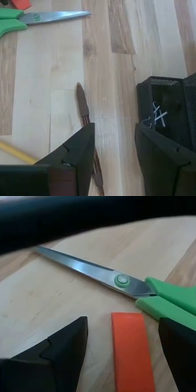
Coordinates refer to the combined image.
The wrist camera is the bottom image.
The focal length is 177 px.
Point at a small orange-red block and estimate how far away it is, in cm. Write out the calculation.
Pixel: (131, 351)
Edges: (113, 353), (148, 351)
Apparent size = sqrt((148 - 113)^2 + (353 - 351)^2) = 35 px
True size ≈ 1.9 cm
Distance from the camera = focal length * true size / apparent size = 177 * 1.9 / 35 = 9.6 cm
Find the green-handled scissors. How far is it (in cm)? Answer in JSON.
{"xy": [189, 305], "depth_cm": 11.3}
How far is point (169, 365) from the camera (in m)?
0.092
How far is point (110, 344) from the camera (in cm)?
10.0
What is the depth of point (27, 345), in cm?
9.4
